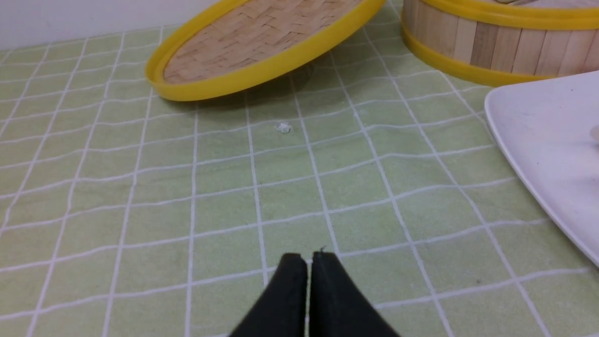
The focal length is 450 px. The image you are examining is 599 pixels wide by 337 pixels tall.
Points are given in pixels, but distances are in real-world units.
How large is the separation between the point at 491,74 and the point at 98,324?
366 millimetres

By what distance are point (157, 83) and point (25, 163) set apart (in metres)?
0.132

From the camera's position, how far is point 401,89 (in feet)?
1.393

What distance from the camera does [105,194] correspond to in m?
0.354

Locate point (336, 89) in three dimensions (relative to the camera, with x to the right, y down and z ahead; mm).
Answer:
(36, -76, 435)

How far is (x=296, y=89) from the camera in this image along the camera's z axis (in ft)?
1.447

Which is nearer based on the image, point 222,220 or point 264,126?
point 222,220

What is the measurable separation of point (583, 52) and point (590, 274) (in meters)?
0.202

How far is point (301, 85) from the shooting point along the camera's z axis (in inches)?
17.57

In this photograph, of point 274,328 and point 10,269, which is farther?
point 10,269

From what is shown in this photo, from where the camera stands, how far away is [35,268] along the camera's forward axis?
0.304m

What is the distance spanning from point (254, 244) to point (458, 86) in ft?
0.807

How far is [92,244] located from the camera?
1.035 feet

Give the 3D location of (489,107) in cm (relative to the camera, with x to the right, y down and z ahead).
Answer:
(14.3, -4.6, 34.3)

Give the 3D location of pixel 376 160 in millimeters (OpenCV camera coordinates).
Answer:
(60, -6, 349)

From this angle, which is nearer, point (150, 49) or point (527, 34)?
point (527, 34)

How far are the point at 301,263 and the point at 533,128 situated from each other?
307 millimetres

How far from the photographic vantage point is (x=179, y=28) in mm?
582

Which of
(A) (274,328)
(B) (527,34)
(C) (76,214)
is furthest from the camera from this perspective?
(B) (527,34)

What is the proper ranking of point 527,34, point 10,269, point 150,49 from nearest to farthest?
1. point 10,269
2. point 527,34
3. point 150,49

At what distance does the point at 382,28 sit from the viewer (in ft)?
1.702

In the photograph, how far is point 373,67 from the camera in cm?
45.6

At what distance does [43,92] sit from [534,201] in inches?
18.88
